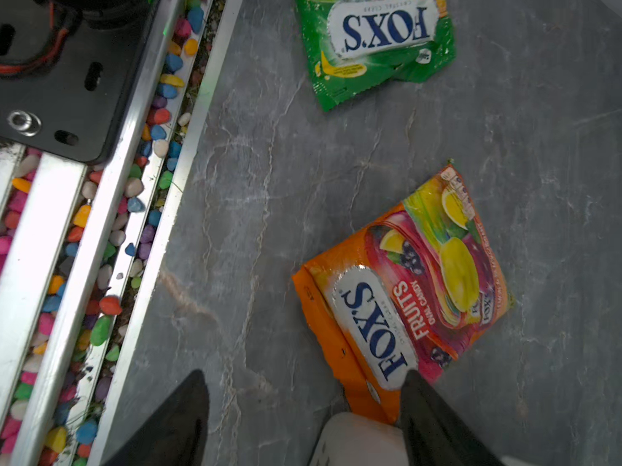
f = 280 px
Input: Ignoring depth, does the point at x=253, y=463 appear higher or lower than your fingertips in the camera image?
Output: In the camera image, the point at x=253, y=463 appears lower than the fingertips.
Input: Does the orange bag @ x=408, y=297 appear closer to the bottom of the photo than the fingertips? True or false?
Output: False.
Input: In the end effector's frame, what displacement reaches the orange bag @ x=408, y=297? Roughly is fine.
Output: Move 0.07 m to the right, 0.04 m down and 0.09 m forward.
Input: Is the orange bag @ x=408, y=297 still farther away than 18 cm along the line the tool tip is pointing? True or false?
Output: false
